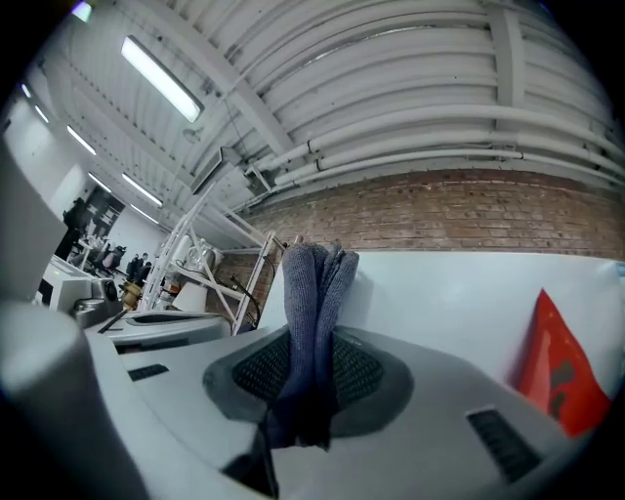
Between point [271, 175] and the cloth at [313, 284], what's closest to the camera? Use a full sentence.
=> Between point [271, 175] and the cloth at [313, 284], the lens is nearest to the cloth at [313, 284].
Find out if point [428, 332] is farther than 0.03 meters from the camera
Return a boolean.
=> True
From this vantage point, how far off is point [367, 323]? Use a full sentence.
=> The range from the camera to point [367, 323] is 0.100 meters.
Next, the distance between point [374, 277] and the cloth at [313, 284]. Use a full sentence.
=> The cloth at [313, 284] lies at a distance from point [374, 277] of about 0.052 meters.
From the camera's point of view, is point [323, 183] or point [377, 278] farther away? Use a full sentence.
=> Of point [377, 278] and point [323, 183], the one with the larger depth is point [323, 183].
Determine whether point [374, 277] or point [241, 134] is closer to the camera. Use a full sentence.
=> Measured from the camera, the closer of point [374, 277] and point [241, 134] is point [374, 277].
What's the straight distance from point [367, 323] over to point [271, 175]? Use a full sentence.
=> The direct distance between point [367, 323] and point [271, 175] works out to 1.556 meters.
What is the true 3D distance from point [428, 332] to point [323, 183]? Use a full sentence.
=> Point [323, 183] lies at a distance from point [428, 332] of about 1.448 meters.
